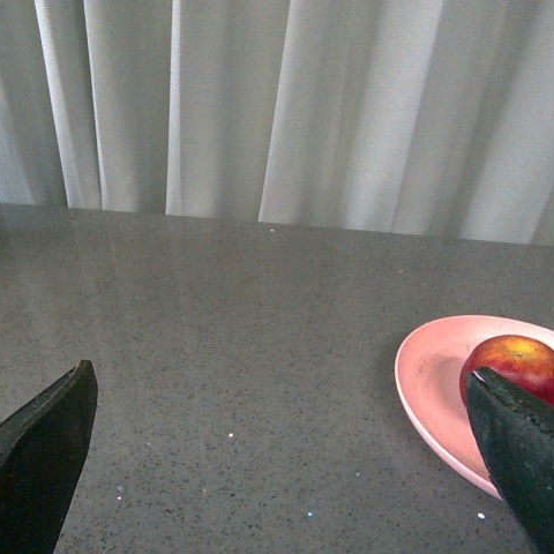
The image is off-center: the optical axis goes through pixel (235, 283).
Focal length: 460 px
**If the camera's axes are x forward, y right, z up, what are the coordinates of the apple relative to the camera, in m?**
0.360, 0.229, -0.061

